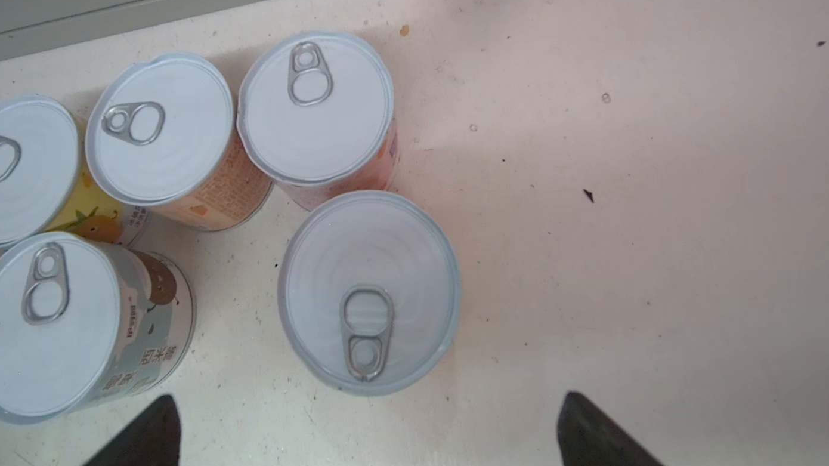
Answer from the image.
Operator: How far does the hand have to reach forward to get level with the white-lidded pull-tab can at column 77, row 331?
a. 0.12 m
b. 0.07 m
Robot: b
Operator: left or right to line up w/ the white-lidded pull-tab can at column 77, row 331?
a. left
b. right
Robot: a
